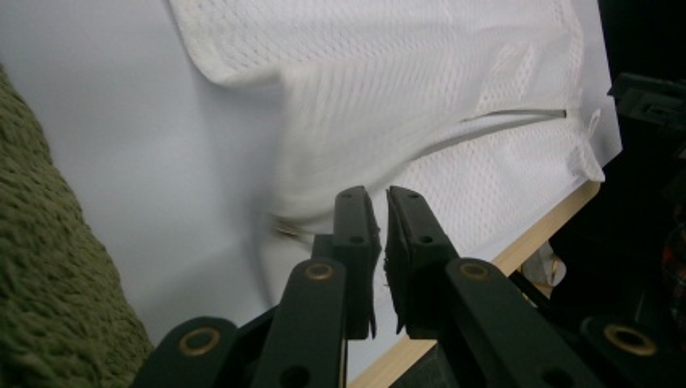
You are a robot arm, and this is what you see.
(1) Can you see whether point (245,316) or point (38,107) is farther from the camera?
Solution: Point (245,316).
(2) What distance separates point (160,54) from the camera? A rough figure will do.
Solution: About 16 cm.
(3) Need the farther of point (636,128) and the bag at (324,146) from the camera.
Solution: Point (636,128).
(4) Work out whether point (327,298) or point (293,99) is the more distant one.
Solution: Point (293,99).
